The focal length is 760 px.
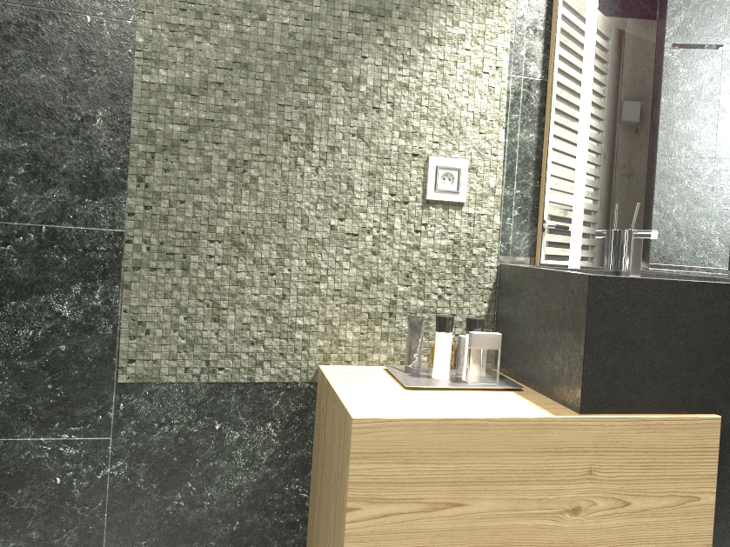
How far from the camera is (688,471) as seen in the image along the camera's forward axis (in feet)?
5.69

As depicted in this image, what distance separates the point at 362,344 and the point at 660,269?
983 mm

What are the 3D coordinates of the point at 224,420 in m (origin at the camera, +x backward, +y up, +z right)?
(-2.19, -0.40, -0.38)

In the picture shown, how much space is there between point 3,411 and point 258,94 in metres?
1.05

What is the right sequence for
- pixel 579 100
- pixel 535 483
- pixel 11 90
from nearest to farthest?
pixel 535 483 → pixel 11 90 → pixel 579 100

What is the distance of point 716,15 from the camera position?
2.33 meters

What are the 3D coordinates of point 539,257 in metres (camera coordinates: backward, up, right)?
(-2.29, 0.05, 0.53)

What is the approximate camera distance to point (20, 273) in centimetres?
209

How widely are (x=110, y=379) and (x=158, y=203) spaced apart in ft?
1.58

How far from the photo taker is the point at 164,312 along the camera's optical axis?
2149mm

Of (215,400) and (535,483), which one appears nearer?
(535,483)

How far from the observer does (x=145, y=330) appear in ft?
7.04

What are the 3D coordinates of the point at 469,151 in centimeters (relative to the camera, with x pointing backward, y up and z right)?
(-226, 37, 31)

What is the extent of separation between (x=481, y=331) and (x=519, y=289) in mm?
180

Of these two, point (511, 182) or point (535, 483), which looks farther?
point (511, 182)

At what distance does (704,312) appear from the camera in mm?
1745

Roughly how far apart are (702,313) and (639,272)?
501 millimetres

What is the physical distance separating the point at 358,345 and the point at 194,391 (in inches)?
18.1

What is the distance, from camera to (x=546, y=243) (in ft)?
7.45

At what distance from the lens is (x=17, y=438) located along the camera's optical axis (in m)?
2.11

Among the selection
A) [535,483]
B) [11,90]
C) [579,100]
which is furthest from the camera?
[579,100]

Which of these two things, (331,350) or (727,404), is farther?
(331,350)

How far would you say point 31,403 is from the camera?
6.93 feet
